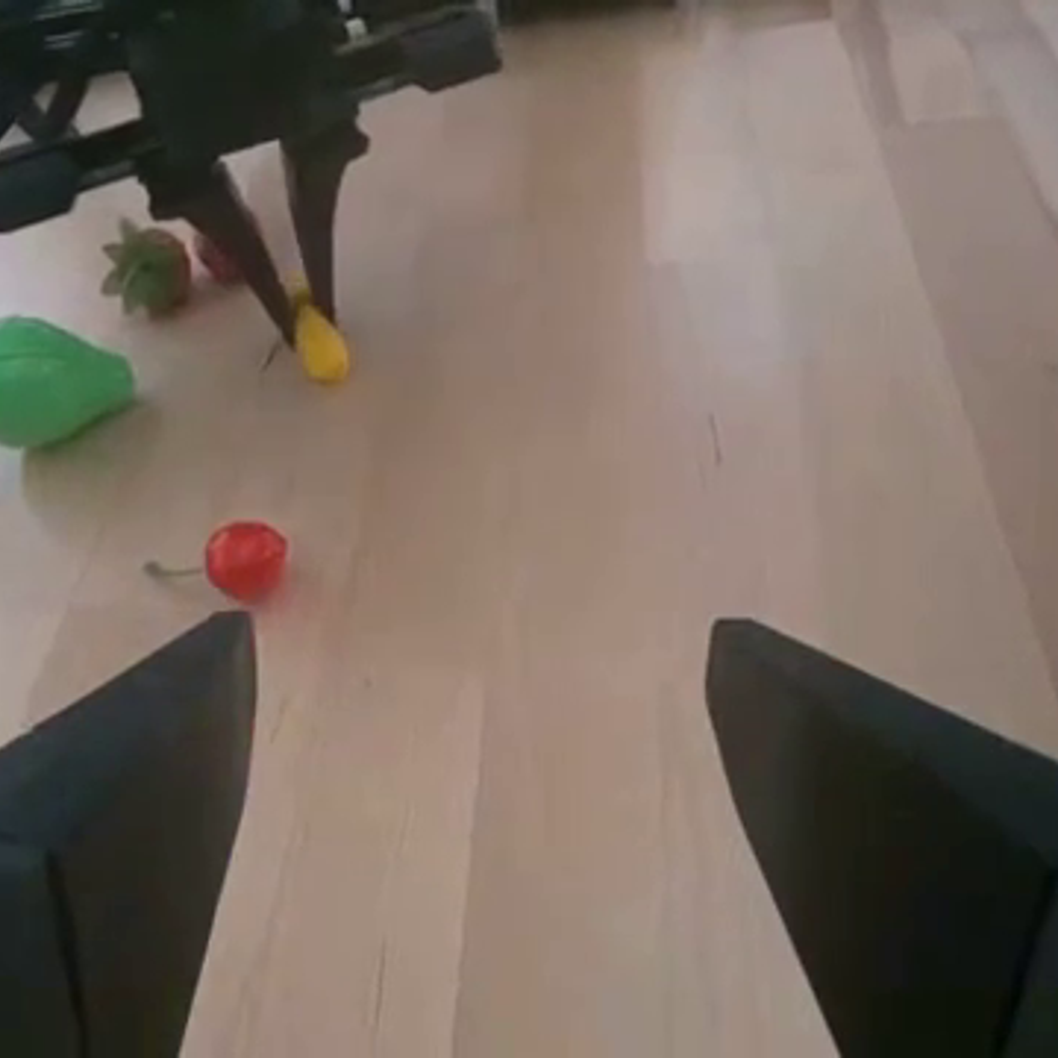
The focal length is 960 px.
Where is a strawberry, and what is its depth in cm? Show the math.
Location: (151, 274)
Edges: (113, 264), (188, 277)
Apparent size = √((188 − 113)² + (277 − 264)²) = 76 px
True size ≈ 3.2 cm
Depth = focal length × true size / apparent size = 960 × 3.2 / 76 = 40.4 cm
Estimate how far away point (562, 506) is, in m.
0.301
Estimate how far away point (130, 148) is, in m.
0.332
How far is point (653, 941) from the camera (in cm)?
21.3
